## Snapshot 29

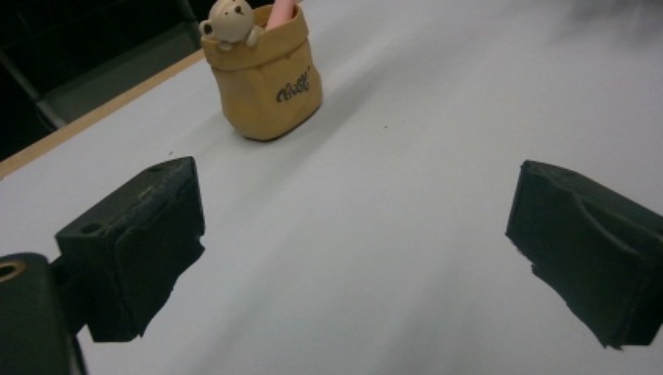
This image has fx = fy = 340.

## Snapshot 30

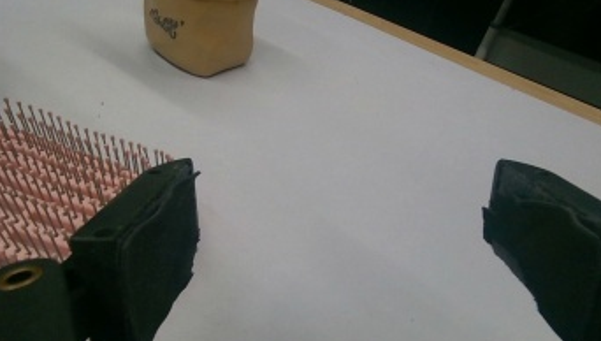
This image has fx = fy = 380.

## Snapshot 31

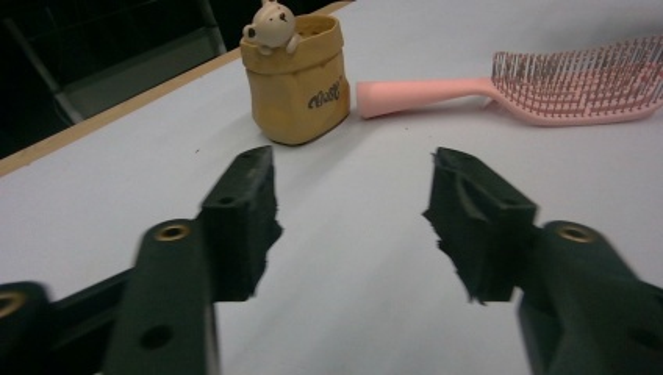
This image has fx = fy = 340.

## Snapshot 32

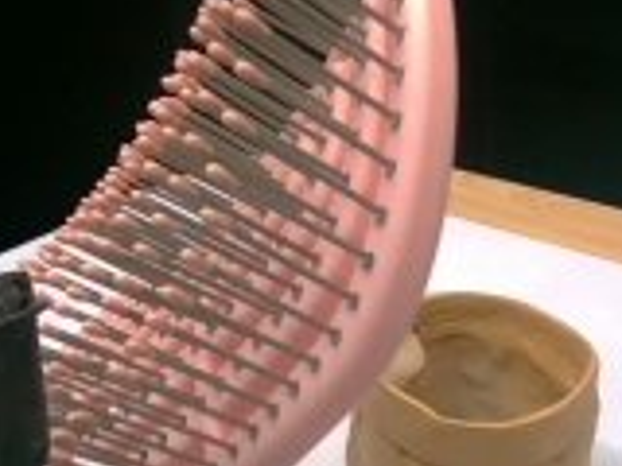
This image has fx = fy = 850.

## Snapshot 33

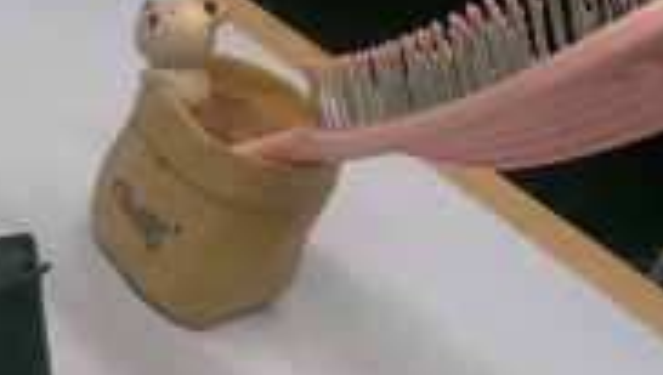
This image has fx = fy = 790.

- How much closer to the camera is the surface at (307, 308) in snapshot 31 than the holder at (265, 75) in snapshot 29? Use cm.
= 7.1
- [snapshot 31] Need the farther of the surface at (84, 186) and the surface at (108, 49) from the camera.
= surface at (108, 49)
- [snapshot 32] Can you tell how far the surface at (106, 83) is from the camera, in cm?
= 134.0
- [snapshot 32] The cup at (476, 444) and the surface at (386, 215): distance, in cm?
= 15.3
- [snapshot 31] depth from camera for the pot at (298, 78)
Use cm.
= 24.0
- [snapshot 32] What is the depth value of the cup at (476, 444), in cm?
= 23.2
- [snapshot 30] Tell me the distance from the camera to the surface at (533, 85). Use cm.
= 43.4
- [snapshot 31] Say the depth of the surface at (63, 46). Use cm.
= 136.5
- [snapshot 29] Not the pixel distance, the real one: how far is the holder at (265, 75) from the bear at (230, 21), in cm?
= 4.2
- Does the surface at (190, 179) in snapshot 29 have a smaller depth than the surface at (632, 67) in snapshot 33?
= Yes
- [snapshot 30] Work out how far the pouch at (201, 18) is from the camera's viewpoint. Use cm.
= 25.1
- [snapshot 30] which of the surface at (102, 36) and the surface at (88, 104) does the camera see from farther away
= surface at (102, 36)
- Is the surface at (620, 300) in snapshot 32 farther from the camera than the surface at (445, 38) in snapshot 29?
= Yes
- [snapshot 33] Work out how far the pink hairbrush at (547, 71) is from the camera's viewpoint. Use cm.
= 16.4
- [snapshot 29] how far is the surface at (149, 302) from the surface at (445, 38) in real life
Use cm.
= 36.0
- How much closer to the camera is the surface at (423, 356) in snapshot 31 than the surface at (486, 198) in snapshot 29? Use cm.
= 4.6
